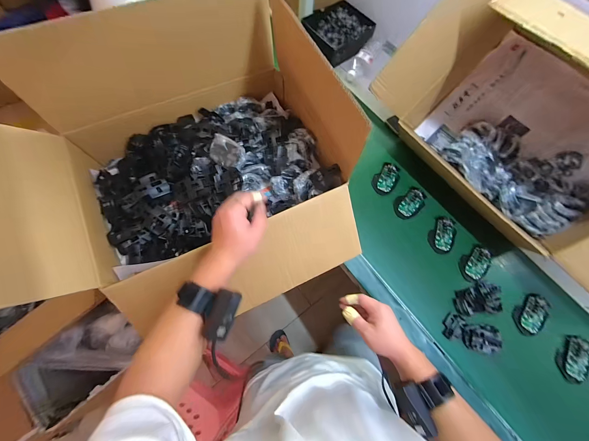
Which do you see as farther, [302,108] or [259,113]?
[259,113]

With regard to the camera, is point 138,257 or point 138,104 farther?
point 138,104

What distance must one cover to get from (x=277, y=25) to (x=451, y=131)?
0.606m

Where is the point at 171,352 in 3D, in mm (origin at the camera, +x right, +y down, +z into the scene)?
(-161, 172, 326)

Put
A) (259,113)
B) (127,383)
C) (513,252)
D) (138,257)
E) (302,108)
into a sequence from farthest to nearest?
1. (513,252)
2. (259,113)
3. (302,108)
4. (138,257)
5. (127,383)

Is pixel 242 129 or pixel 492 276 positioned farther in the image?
pixel 492 276

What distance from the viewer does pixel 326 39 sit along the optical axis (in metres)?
0.967

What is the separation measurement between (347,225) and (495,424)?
57.0 cm

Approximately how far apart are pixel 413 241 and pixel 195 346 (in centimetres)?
63.7

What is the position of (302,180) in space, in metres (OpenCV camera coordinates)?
(0.017, -0.089, 0.555)

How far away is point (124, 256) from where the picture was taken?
536 mm

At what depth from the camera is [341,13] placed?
96.0 cm

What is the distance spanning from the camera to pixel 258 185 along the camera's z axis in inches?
23.42

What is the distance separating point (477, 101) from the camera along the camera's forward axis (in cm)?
74.9

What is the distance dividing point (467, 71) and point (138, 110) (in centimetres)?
92.0

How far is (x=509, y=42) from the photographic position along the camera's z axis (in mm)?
679

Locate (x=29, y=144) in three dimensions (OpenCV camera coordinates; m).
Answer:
(-0.478, -0.137, 0.449)

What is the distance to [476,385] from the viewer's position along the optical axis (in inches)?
23.47

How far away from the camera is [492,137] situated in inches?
27.88

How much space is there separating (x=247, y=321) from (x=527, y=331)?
1.108 m

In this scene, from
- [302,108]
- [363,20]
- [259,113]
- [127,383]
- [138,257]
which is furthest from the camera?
[363,20]

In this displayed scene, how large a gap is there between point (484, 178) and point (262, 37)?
67.1cm

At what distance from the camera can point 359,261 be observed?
68.2 centimetres
